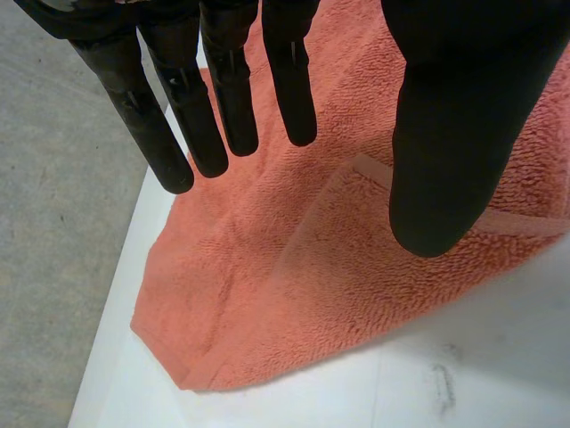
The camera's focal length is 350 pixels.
the camera and point x=35, y=312 more than 1000 millimetres apart?
no
quick q: point x=415, y=344 under 98 millimetres from the cam?
no
Relative to the camera, is point x=102, y=281 nearer than point x=538, y=248?
no
Pick the nearer of point x=241, y=390 and point x=99, y=297.
point x=241, y=390
